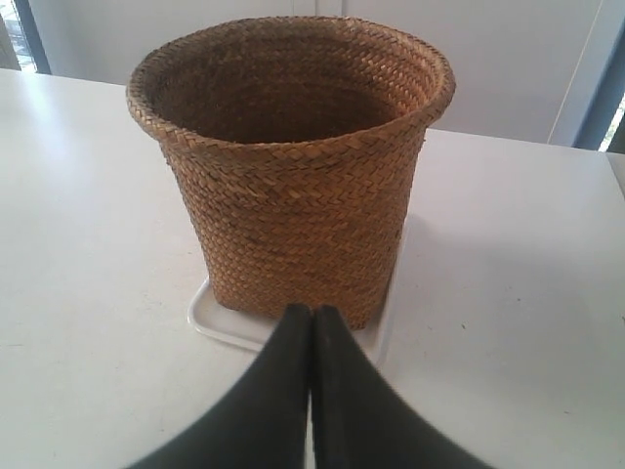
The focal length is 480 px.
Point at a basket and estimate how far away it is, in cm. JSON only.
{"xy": [289, 122], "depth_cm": 54.6}
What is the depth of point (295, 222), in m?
0.365
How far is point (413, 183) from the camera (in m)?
0.673
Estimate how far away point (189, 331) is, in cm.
47.7
